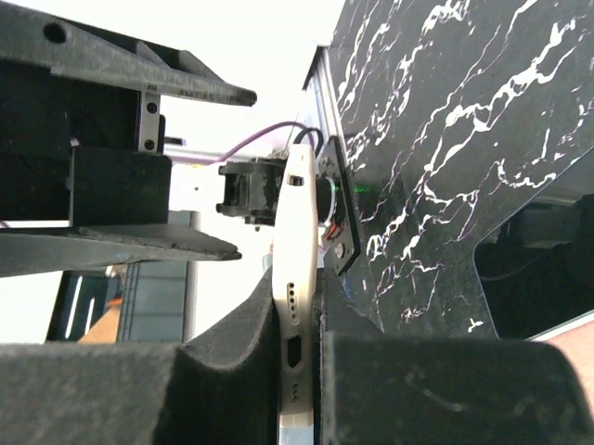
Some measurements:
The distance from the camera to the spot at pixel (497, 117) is 0.26 m.
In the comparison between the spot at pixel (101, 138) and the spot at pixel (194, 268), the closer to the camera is the spot at pixel (101, 138).
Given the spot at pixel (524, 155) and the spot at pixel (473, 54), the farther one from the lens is the spot at pixel (473, 54).
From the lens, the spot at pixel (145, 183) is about 0.22 m away.
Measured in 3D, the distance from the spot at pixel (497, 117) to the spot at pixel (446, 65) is 0.09 m.
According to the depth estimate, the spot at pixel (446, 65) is 0.32 m from the camera.
